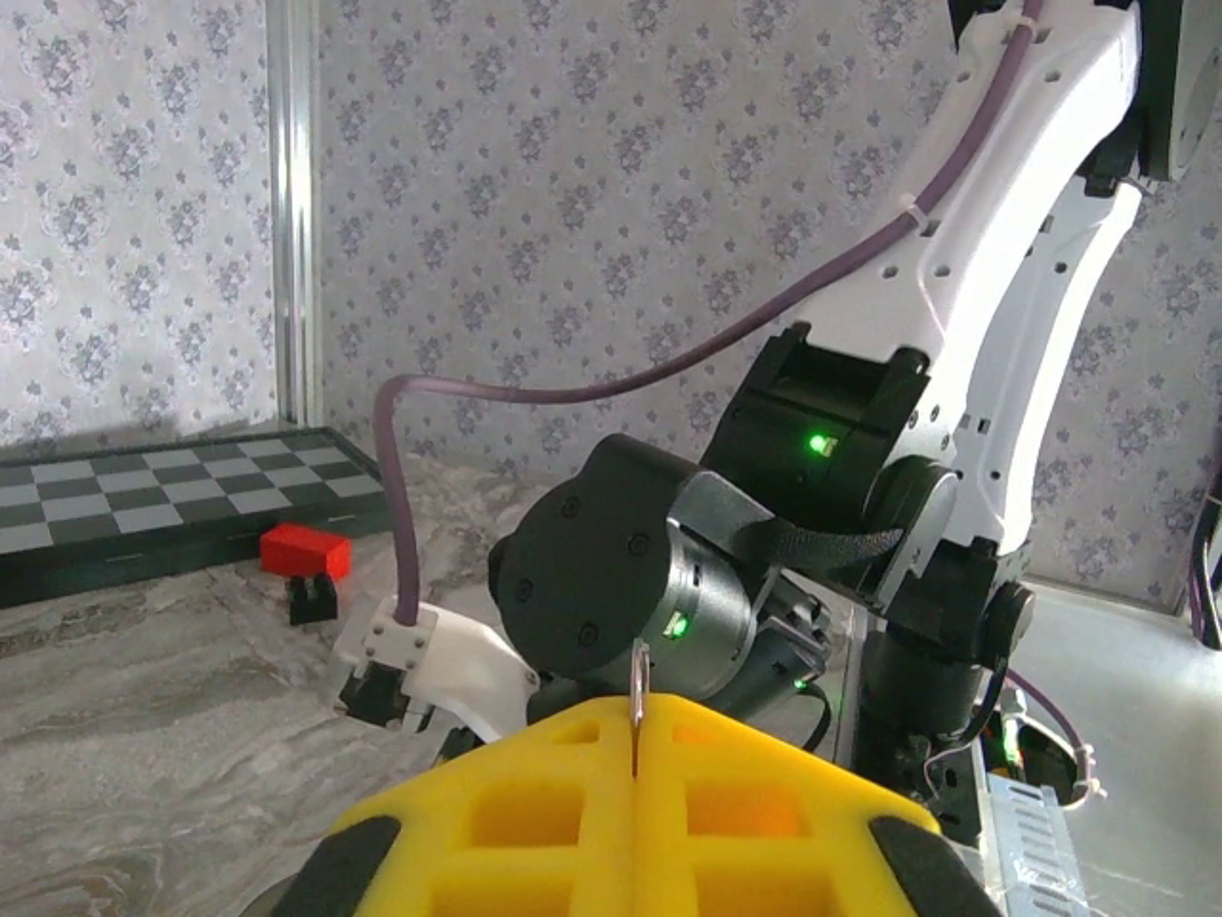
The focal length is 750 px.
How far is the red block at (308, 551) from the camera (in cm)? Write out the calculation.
Physical size ≈ 6.9 cm
Opposite edges: (259, 548), (349, 554)
Apparent size = sqrt((349 - 259)^2 + (554 - 548)^2) = 90 px
Depth = focal length * physical size / apparent size = 750 * 6.9 / 90 = 57.5 cm
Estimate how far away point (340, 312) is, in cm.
95.1
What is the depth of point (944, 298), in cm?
26.6
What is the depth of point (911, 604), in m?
0.432
